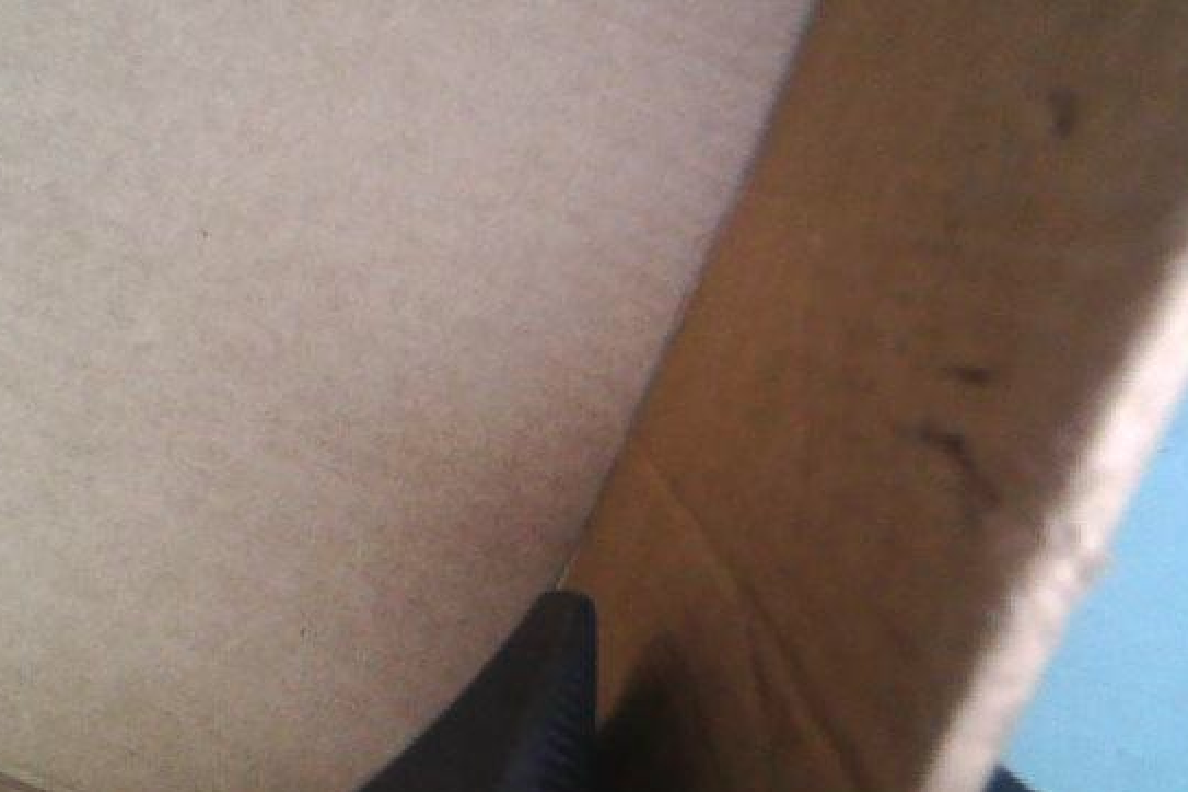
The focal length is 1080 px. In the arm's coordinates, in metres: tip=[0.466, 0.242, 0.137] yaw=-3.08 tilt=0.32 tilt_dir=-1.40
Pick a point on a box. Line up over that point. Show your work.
Box: pixel (773, 703)
Going straight down, the gripper lands at: (694, 670)
Gap right in the image ≈ 0.007 m
Gap up in the image ≈ 0.009 m (measured in the arm's xy plane; from this camera angle, the point appears below the landing spot)
Image right, in the arm's axes = (cos(yaw), sin(yaw)) = (cos(-3.08), sin(-3.08)) = (-0.998, -0.062)
Image up, in the arm's axes = (-sin(yaw), cos(yaw)) = (0.062, -0.998)
Move = gap right × image right + gap up × image up = 0.007 × (-0.998, -0.062) + 0.009 × (0.062, -0.998) = (-0.006, -0.009) m
Target = tip + move = (0.466, 0.242) + (-0.006, -0.009) = (0.460, 0.233) m
Distance to move = √((-0.006)² + (-0.009)²) = 0.011 m
Lined up already (within 0.02 m)? 0.011 < 0.02, so yes
